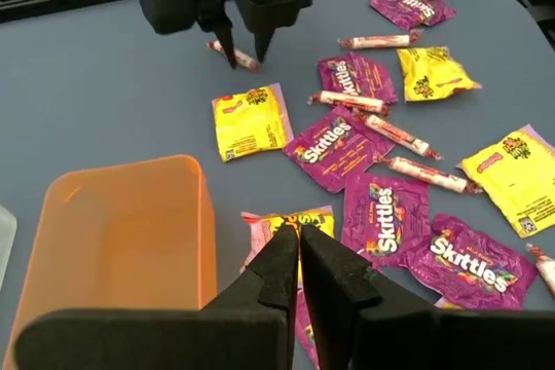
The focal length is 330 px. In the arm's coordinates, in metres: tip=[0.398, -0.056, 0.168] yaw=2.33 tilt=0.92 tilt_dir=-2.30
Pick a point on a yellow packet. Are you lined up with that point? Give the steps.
Yellow packet: at (538, 186)
Where the gripper would land if lowered straight down: (305, 332)
Error right in the picture ~ 0.200 m
Error up in the picture ~ 0.106 m
Picture right, in the arm's axes = (cos(yaw), sin(yaw)) = (cos(2.33), sin(2.33)) = (-0.688, 0.725)
Picture up, in the arm's axes = (-sin(yaw), cos(yaw)) = (-0.725, -0.688)
Move = error right * picture right + error up * picture up = 0.200 * (-0.688, 0.725) + 0.106 * (-0.725, -0.688) = (-0.214, 0.072) m
New position = tip + move = (0.398, -0.056) + (-0.214, 0.072) = (0.184, 0.016) m
Distance to move = sqrt((-0.214)**2 + 0.072**2) = 0.226 m
Lined up (within 0.02 m)? 0.226 >= 0.02, so no
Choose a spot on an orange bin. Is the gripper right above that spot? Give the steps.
Orange bin: at (124, 248)
Where the gripper would land if lowered straight down: (305, 332)
Error right in the picture ~ -0.160 m
Error up in the picture ~ 0.074 m
Picture right, in the arm's axes = (cos(yaw), sin(yaw)) = (cos(2.33), sin(2.33)) = (-0.688, 0.725)
Picture up, in the arm's axes = (-sin(yaw), cos(yaw)) = (-0.725, -0.688)
Move = error right * picture right + error up * picture up = -0.160 * (-0.688, 0.725) + 0.074 * (-0.725, -0.688) = (0.056, -0.167) m
New position = tip + move = (0.398, -0.056) + (0.056, -0.167) = (0.454, -0.223) m
Distance to move = sqrt(0.056**2 + (-0.167)**2) = 0.176 m
Lined up (within 0.02 m)? 0.176 >= 0.02, so no
